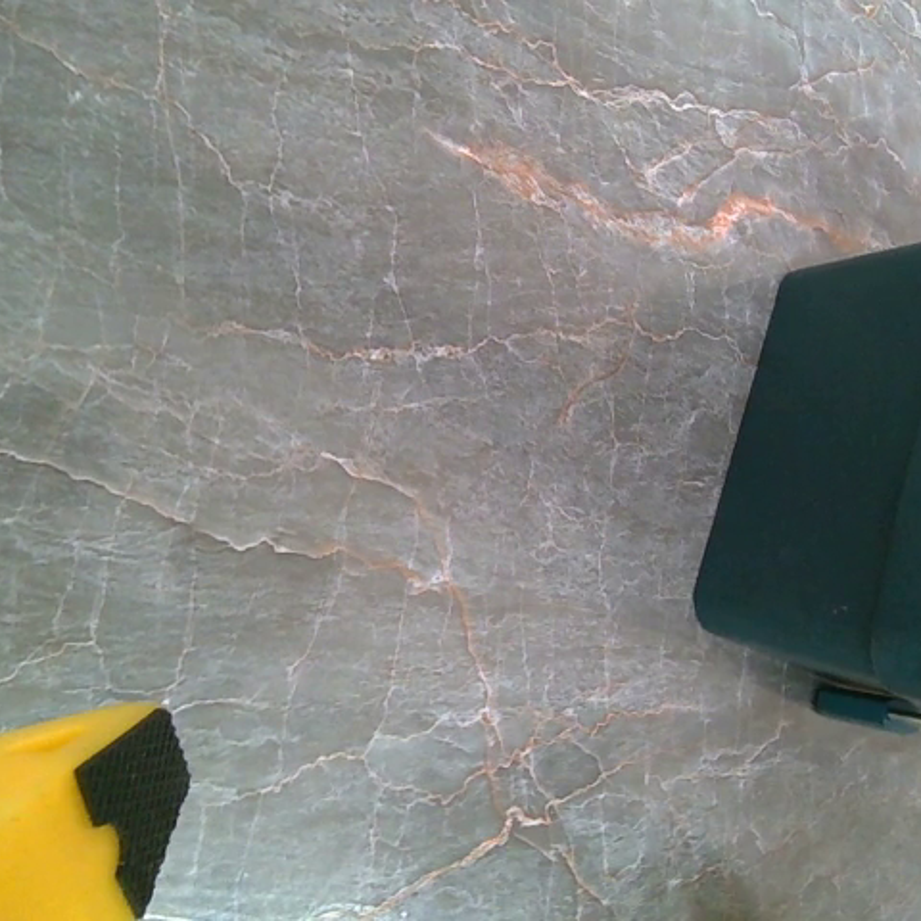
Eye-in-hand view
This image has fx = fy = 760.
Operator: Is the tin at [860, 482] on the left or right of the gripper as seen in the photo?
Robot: right
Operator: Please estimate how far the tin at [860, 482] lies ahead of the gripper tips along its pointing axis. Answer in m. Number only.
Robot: 0.10
